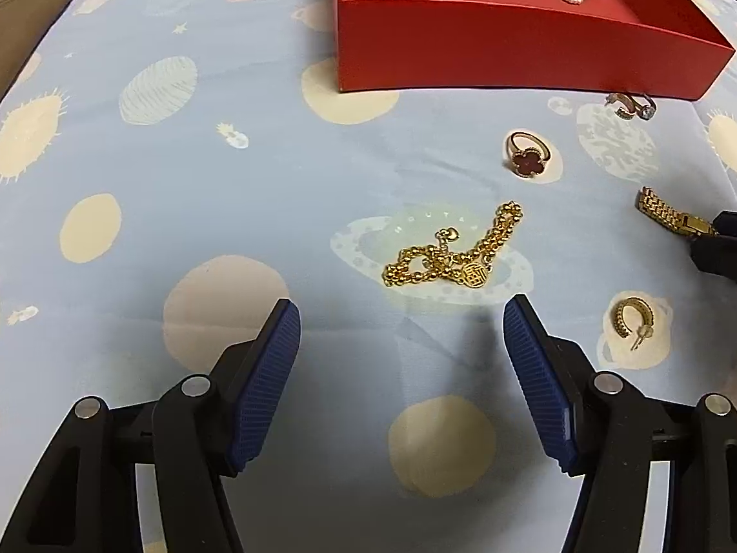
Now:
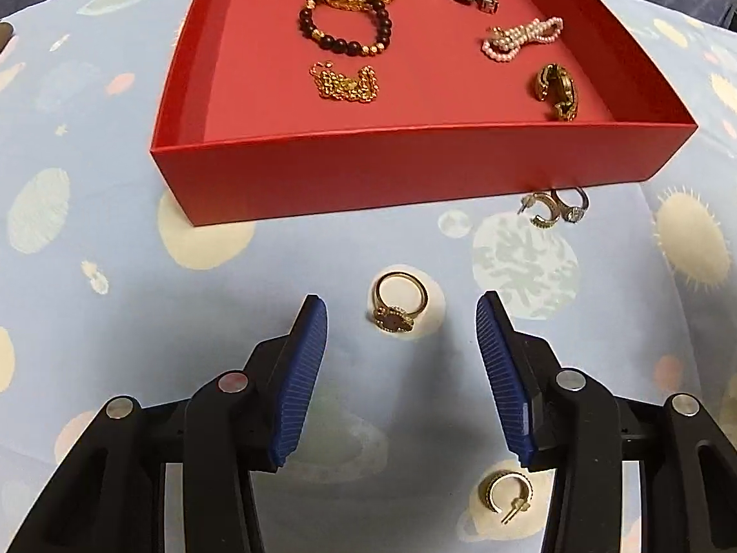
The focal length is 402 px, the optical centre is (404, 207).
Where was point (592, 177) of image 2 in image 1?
[656, 89]
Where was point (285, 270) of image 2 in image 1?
[429, 126]
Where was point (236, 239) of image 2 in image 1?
[382, 101]
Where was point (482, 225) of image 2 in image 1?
[581, 109]
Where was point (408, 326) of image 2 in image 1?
[541, 168]
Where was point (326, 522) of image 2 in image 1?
[481, 347]
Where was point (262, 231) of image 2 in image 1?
[405, 96]
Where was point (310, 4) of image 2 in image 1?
out of view
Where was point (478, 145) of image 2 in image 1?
[583, 34]
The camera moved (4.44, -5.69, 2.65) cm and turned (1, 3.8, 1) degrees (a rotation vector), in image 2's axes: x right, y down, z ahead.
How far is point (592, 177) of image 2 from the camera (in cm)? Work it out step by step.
Match in image 1: (656, 89)
Lens distortion: too large to triangulate
Depth ≈ 18.4 cm
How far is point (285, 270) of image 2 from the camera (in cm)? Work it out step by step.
Match in image 1: (429, 126)
Lens distortion: small
Corrected for the turn = (429, 126) rotated by (-1, -3.8, -1) degrees = (401, 133)
Shift in y = 133 − 270 = -137 px
Pixels from centre = 133 − 207 = -74 px
Depth = (focal length × move down − pixels from centre × move ahead) ÷ shift = (402 × (-5.69) − (-74) × 2.65) ÷ (-137) = (-2287.38 − (-196.1)) ÷ (-137) = -2091.28 ÷ (-137) = 15.3 cm
